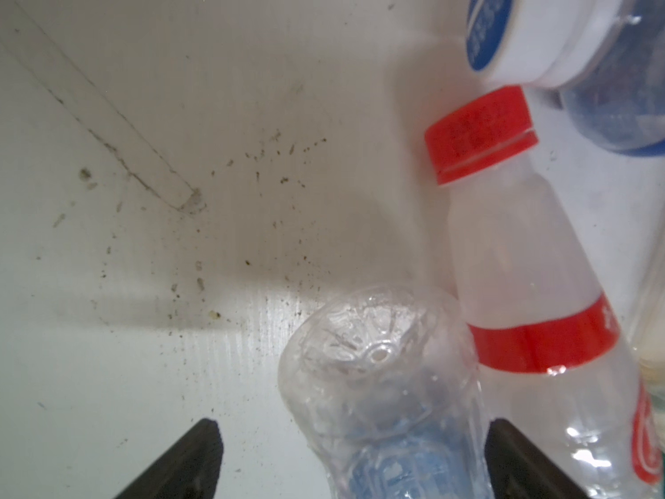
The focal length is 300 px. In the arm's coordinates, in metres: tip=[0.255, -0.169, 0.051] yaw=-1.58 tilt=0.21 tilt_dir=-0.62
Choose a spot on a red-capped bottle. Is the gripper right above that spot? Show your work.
Red-capped bottle: pixel (524, 278)
Going straight down, the gripper lands at: (344, 362)
Offset right in the picture ≈ 0.051 m
Offset up in the picture ≈ 0.047 m
Picture right, in the arm's axes = (cos(yaw), sin(yaw)) = (cos(-1.58), sin(-1.58)) = (-0.009, -1.000)
Picture up, in the arm's axes = (-sin(yaw), cos(yaw)) = (1.000, -0.009)
Move = offset right * picture right + offset up * picture up = 0.051 * (-0.009, -1.000) + 0.047 * (1.000, -0.009) = (0.047, -0.051) m
Target = tip + move = (0.255, -0.169) + (0.047, -0.051) = (0.302, -0.220) m
Length of the move = sqrt(0.047^2 + (-0.051)^2) = 0.069 m
Lined up (within 0.02 m)? 0.069 >= 0.02, so no
